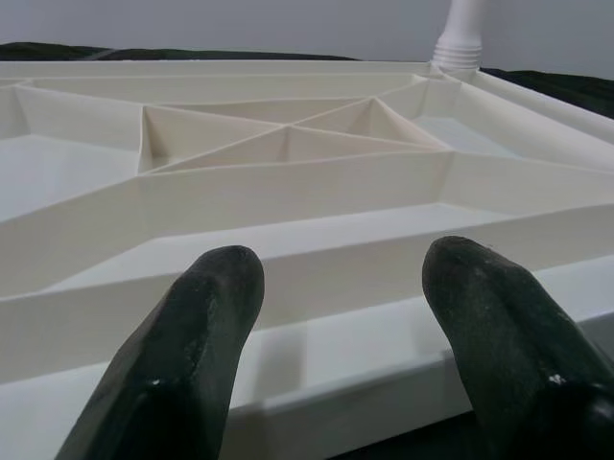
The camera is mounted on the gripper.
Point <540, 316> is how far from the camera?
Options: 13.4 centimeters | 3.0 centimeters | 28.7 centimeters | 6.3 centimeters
6.3 centimeters
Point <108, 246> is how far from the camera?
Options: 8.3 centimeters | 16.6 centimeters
16.6 centimeters
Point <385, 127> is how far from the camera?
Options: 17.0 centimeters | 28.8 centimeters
28.8 centimeters
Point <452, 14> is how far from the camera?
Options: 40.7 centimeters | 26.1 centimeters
40.7 centimeters
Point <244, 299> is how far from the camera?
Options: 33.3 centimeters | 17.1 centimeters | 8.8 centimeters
8.8 centimeters
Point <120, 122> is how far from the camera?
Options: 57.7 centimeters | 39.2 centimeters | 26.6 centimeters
26.6 centimeters
